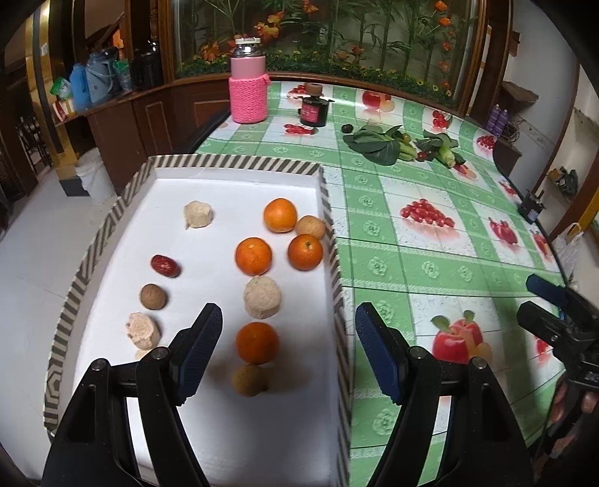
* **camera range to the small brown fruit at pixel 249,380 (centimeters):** 12.9
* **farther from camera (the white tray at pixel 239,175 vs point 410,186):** point 410,186
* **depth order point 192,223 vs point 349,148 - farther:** point 349,148
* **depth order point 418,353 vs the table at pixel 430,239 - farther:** table at pixel 430,239
